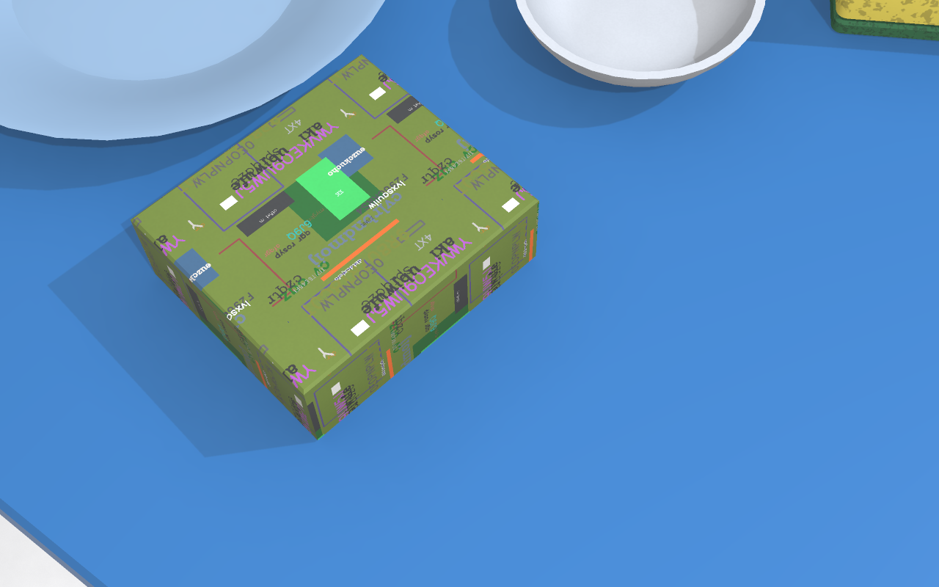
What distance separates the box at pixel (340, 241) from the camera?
33.0 centimetres

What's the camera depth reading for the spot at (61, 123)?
36.4 centimetres

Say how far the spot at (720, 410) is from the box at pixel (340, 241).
11.4 centimetres

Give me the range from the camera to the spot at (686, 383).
34.0 centimetres

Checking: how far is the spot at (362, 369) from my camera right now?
32.3 centimetres

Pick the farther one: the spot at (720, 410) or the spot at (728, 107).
The spot at (728, 107)

